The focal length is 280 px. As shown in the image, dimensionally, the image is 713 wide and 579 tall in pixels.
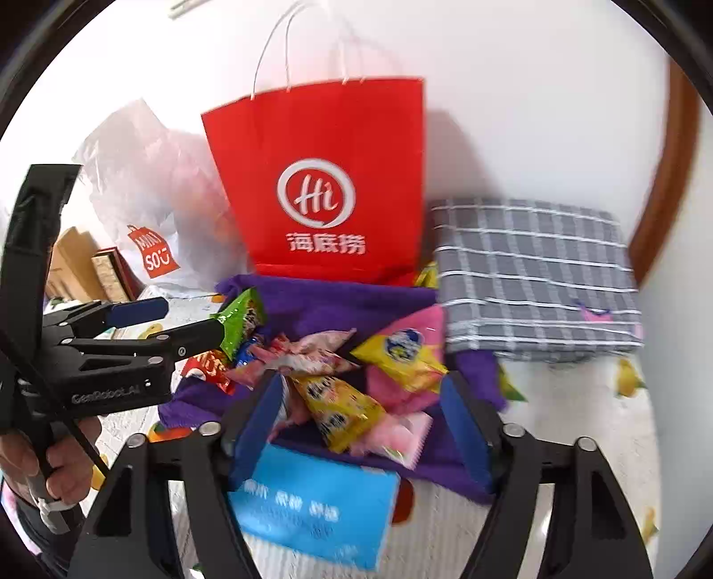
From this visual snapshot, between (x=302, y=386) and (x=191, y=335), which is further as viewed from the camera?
(x=302, y=386)

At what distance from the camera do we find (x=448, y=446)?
0.223m

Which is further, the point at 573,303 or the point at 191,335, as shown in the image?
the point at 573,303

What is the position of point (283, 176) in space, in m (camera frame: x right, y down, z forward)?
(-0.081, -0.132, 0.255)

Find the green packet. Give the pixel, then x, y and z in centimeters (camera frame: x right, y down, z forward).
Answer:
[240, 321], at (-13.8, 2.1, 29.0)

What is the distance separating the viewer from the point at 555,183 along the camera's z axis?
0.322m

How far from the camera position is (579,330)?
0.853 feet

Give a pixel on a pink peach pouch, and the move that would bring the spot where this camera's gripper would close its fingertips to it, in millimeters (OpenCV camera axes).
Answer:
(401,437), offset (33, 79, 87)

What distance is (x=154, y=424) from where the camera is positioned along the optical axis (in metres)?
0.254

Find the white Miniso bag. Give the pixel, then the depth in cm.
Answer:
(151, 214), 25.6 cm

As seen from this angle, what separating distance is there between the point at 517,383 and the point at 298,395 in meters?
0.244

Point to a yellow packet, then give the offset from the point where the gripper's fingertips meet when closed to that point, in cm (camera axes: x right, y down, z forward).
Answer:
(343, 405), offset (-1.8, 5.6, 10.5)

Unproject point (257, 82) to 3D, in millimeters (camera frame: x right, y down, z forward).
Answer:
(-148, -312, 272)

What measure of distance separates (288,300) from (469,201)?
11.63 inches

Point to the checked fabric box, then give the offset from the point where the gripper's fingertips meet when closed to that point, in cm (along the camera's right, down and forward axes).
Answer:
(534,276), offset (22.4, -7.1, 17.7)

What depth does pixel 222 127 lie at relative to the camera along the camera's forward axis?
0.696 ft

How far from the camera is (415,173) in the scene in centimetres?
24.1

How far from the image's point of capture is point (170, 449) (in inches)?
2.46

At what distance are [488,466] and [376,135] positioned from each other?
25.1 cm

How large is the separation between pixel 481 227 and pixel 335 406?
29.8 cm

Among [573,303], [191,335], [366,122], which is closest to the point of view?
[191,335]

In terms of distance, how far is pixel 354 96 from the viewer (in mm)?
188
